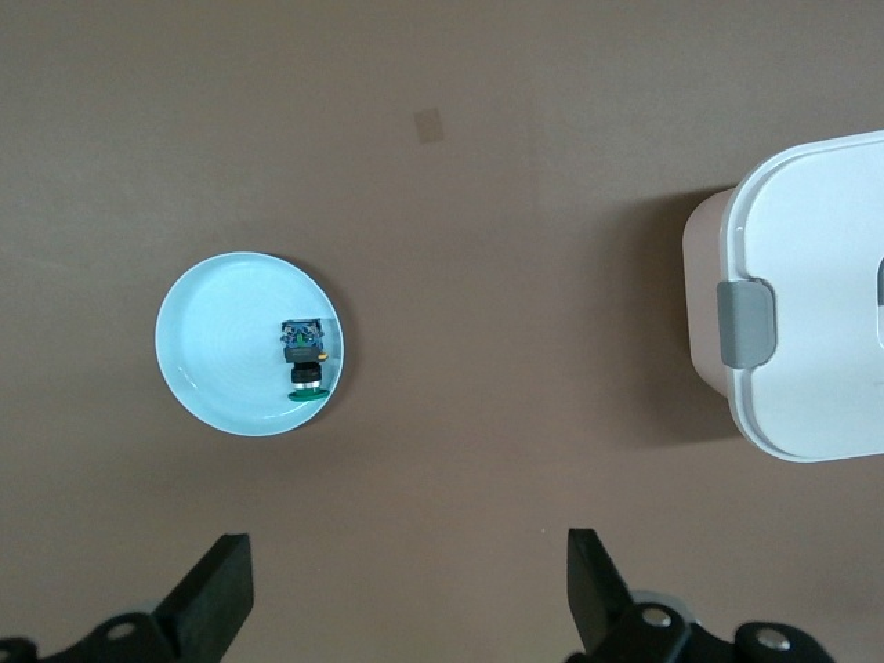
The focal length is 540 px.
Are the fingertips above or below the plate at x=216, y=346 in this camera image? Below.
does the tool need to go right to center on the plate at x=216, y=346 no
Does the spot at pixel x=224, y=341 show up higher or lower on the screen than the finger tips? Higher.
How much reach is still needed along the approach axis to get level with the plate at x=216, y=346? Approximately 37.7 centimetres.
